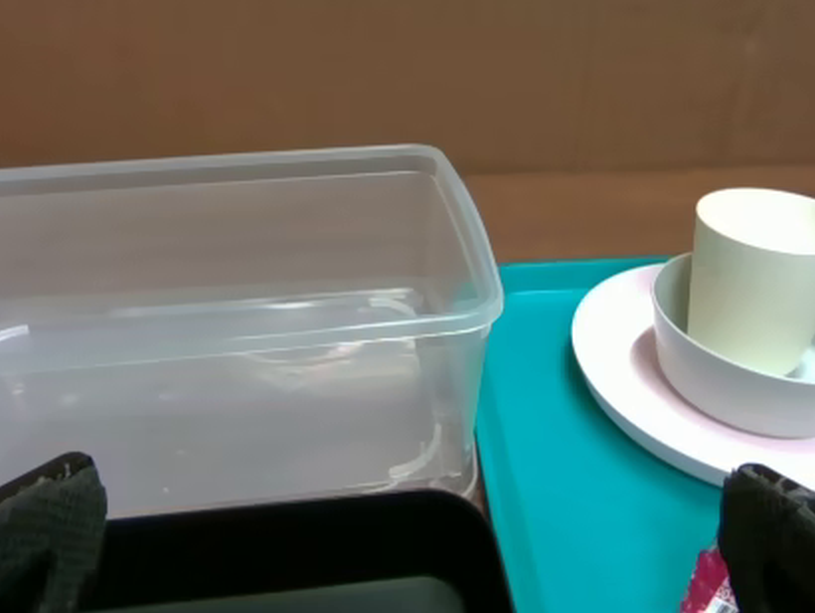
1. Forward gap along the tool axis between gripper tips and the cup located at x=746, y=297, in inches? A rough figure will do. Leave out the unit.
8
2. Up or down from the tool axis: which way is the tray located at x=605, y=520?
down
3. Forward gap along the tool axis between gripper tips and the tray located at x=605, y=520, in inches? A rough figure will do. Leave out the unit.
5
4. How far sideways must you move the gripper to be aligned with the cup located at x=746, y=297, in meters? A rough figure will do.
right: 0.16
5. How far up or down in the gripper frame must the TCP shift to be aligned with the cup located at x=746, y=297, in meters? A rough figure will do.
down: 0.08
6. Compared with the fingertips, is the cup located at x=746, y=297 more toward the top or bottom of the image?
top
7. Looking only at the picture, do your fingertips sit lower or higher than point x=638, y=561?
higher
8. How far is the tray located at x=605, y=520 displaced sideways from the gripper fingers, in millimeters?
right: 81
